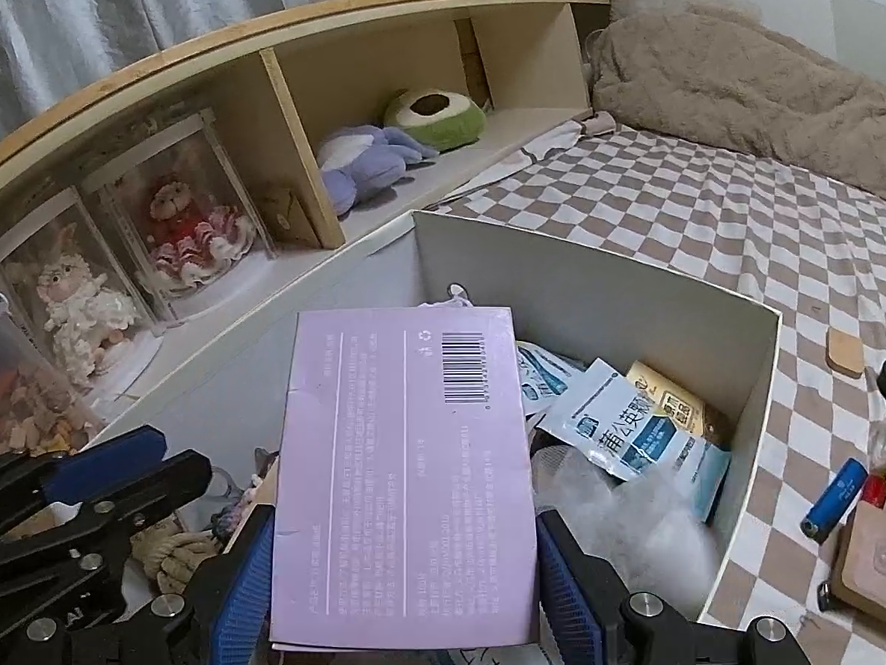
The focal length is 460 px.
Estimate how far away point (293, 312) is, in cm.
28.1
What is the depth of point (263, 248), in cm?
53.3
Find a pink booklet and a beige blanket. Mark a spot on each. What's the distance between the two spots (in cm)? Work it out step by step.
Pink booklet: at (404, 523), depth: about 10.6 cm
Beige blanket: at (703, 75), depth: about 56.5 cm
Difference in the image plane: about 83.3 cm
Depth difference = 56.5 - 10.6 = 45.9 cm
Straight-line distance = sqrt(difference in the image plane^2 + depth difference^2) = sqrt(83.3^2 + 45.9^2) = 95.1 cm
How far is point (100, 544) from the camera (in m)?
0.109
